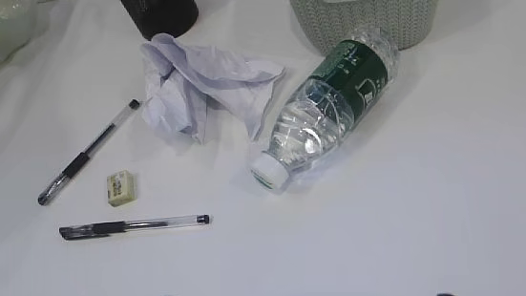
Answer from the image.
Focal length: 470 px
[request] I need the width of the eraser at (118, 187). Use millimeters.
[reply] In reality, the eraser at (118, 187) is 27 mm wide.
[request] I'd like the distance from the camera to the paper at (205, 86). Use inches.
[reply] Along the camera's viewing axis, the paper at (205, 86) is 18.2 in out.
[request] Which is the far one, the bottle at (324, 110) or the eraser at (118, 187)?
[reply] Between the bottle at (324, 110) and the eraser at (118, 187), the more distant from the lens is the eraser.
